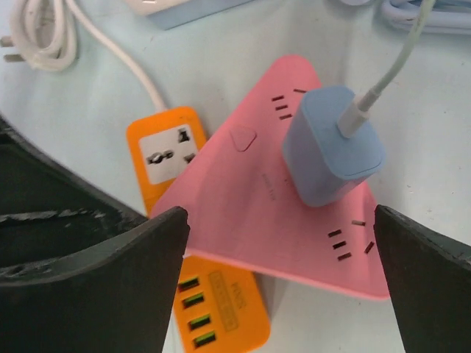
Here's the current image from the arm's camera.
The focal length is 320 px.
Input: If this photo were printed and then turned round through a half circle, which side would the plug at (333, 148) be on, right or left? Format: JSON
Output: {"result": "left"}
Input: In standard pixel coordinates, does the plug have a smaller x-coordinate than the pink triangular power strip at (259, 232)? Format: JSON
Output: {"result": "no"}
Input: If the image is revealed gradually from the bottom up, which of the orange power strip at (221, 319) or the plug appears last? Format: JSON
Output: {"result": "the plug"}
